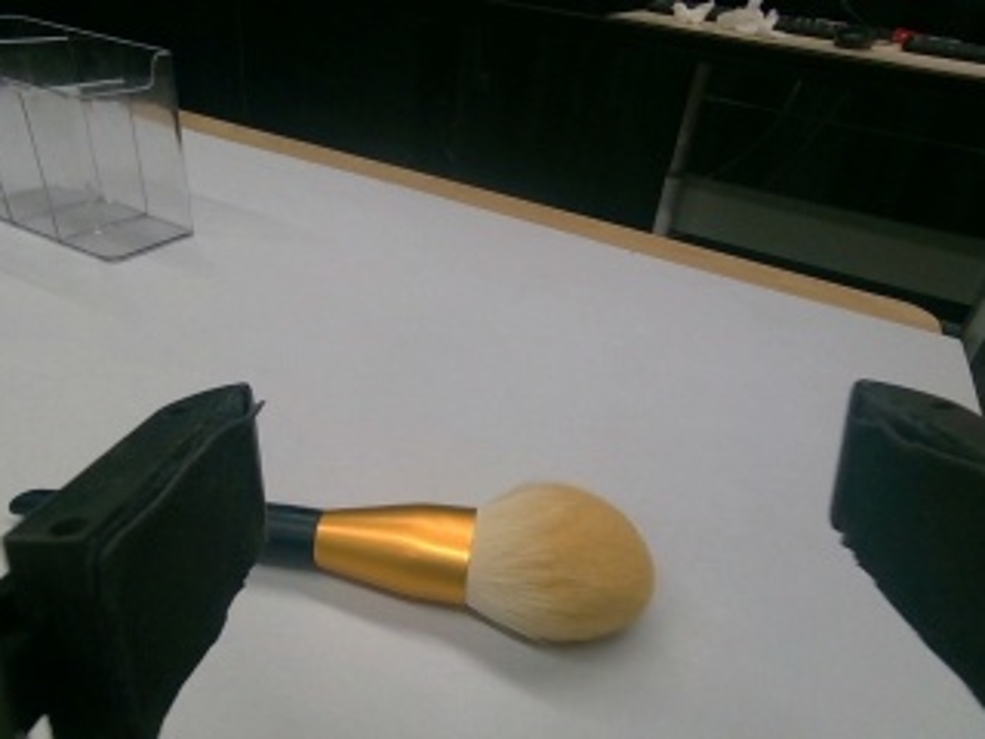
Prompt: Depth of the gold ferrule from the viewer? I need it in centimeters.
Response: approx. 19.2 centimeters

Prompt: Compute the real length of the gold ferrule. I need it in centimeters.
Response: approx. 4.5 centimeters

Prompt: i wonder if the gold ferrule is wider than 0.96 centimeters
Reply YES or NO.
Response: YES

